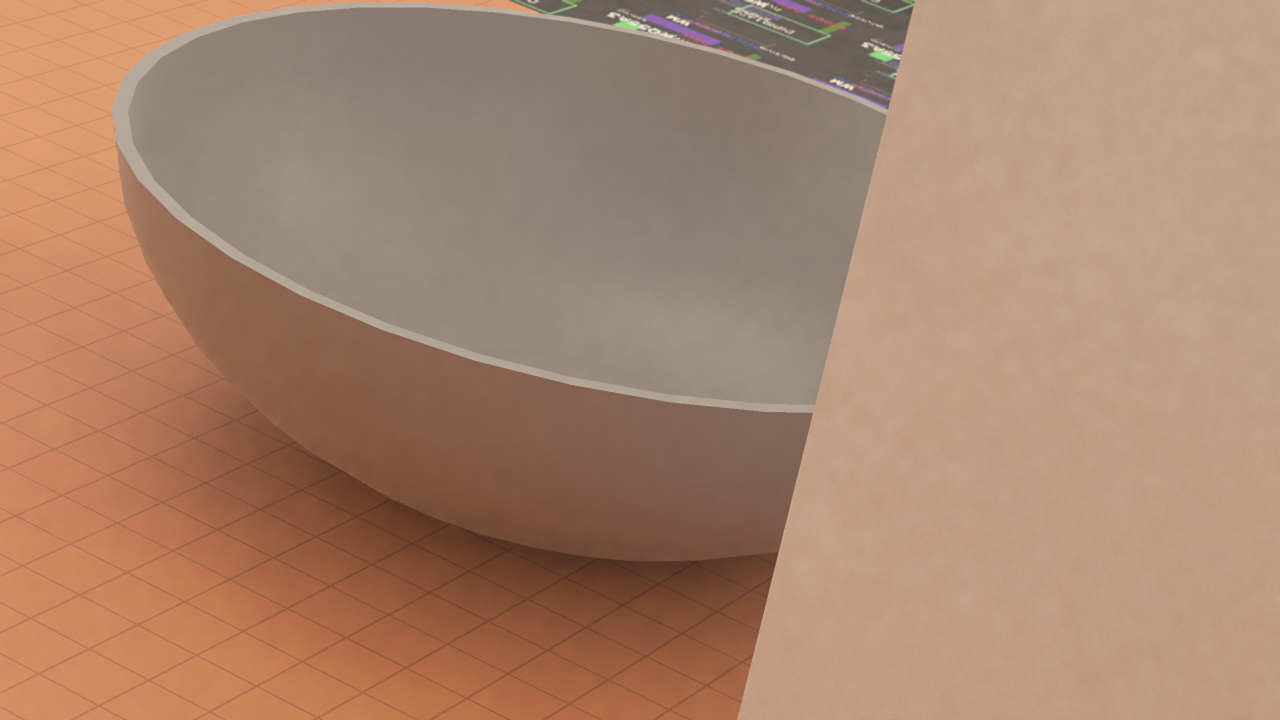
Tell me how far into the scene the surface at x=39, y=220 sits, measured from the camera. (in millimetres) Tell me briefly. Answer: In this image, the depth of the surface at x=39, y=220 is roughly 726 millimetres.
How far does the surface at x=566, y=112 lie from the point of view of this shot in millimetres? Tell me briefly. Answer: The distance between the lens and the surface at x=566, y=112 is 737 millimetres.
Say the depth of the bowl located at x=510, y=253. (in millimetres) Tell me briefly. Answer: The bowl located at x=510, y=253 has a depth from the camera of 726 millimetres.
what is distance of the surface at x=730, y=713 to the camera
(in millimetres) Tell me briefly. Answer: The camera is separated from the surface at x=730, y=713 by 595 millimetres.
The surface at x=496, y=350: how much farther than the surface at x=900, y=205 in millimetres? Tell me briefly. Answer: The surface at x=496, y=350 sits deeper in the scene than the surface at x=900, y=205, by 272 millimetres.
